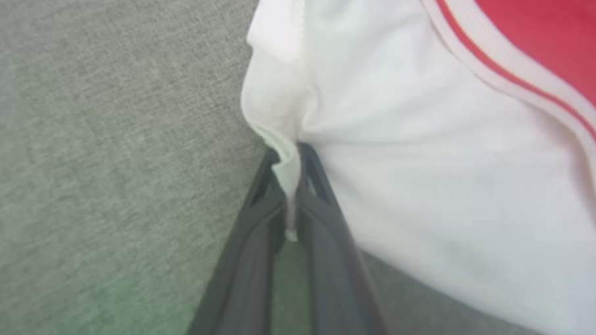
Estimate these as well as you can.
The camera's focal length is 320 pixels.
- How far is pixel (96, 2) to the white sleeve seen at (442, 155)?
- 12.4 cm.
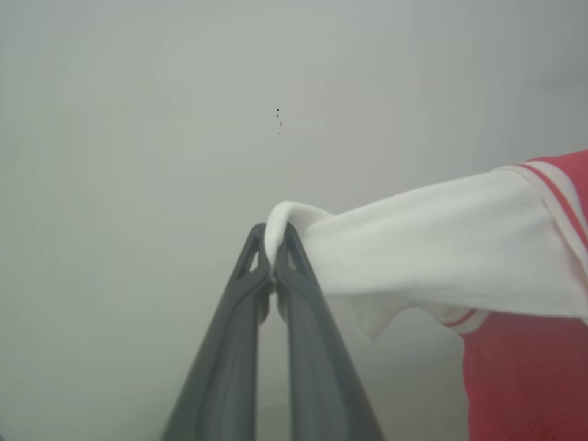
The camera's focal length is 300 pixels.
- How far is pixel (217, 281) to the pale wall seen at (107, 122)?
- 38.4 cm.
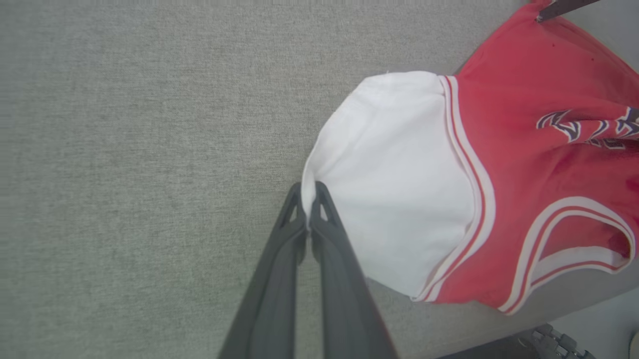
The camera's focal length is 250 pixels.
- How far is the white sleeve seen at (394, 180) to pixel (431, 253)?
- 5.5 cm.
